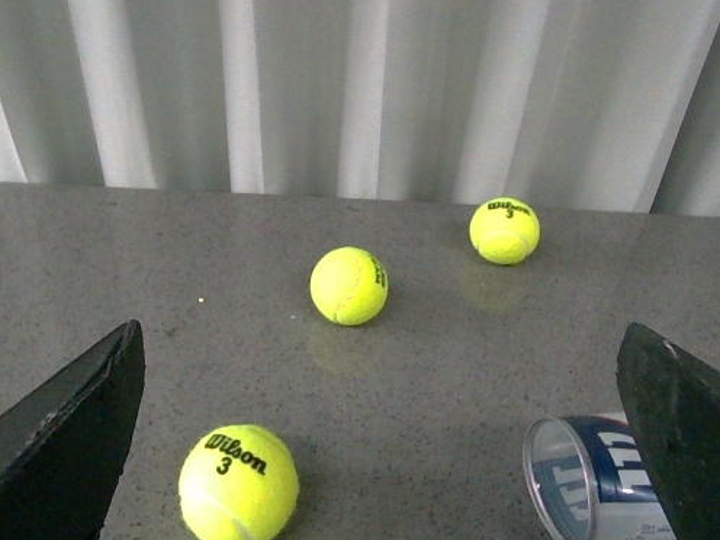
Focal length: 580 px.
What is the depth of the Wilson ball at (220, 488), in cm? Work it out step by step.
Real span: about 6.9 cm
Endpoints: (177, 488), (299, 488)
Apparent span = 299 - 177 = 122 px
Distance from the camera = focal length * real span / apparent span = 580 * 6.9 / 122 = 32.8 cm
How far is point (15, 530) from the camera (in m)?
0.065
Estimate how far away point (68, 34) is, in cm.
62.3
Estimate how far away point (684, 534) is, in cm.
8.4
